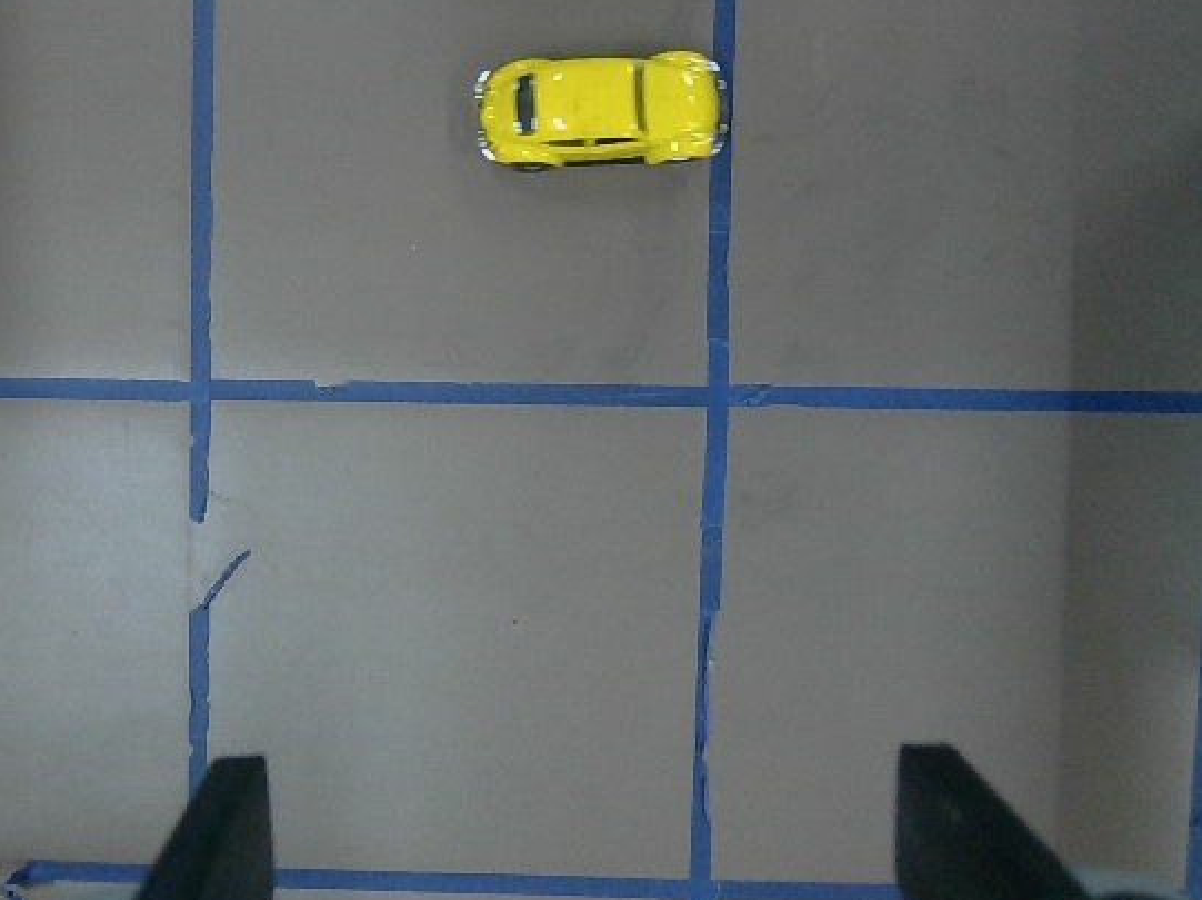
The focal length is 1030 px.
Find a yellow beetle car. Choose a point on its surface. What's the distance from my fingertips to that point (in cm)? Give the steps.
Where the fingertips would meet: pixel (578, 779), depth ≈ 16.0 cm
Yellow beetle car: pixel (552, 112), depth ≈ 45.8 cm
Ahead = object depth - fingertip depth = 45.8 - 16.0 = 29.8 cm
Right of the fingertips ≈ 0.8 cm
Down from the fingertips ≈ -18.5 cm
Total distance = √(ahead² + right² + down²) = √(29.8² + 0.8² + (-18.5)²) = 35.1 cm
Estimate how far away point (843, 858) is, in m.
0.50
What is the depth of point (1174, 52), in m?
0.47
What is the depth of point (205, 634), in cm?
50.2
